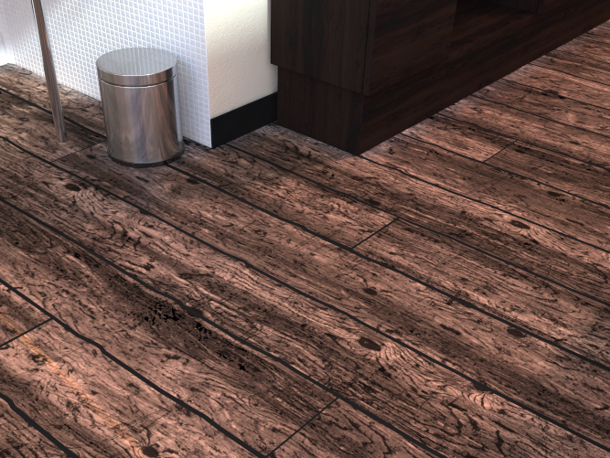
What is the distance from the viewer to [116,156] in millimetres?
2297

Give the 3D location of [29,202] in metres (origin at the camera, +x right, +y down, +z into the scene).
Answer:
(-0.72, -0.07, 2.11)

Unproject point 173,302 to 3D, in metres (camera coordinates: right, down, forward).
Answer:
(-0.29, 0.16, 1.78)

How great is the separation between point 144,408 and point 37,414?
19cm

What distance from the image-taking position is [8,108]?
260 cm

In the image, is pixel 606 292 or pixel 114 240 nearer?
pixel 606 292

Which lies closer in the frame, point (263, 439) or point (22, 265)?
point (263, 439)

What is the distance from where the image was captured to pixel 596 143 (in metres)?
2.50

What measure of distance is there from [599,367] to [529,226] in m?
0.53

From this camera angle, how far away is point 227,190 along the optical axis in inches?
86.4

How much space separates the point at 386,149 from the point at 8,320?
121 centimetres

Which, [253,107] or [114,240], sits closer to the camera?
[114,240]

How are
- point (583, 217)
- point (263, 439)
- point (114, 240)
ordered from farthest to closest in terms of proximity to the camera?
point (583, 217), point (114, 240), point (263, 439)

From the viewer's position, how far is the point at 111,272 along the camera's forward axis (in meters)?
1.86

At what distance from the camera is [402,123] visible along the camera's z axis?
2.52m

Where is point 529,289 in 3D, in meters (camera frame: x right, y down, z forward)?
(0.51, 0.14, 1.85)

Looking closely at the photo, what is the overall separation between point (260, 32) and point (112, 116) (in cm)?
50

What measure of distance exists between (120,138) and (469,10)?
1400mm

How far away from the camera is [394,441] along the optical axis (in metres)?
1.46

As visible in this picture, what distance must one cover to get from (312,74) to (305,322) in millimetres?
891

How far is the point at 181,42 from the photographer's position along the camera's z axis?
2275mm

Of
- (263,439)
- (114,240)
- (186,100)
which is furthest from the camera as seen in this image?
(186,100)

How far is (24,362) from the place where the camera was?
160 centimetres
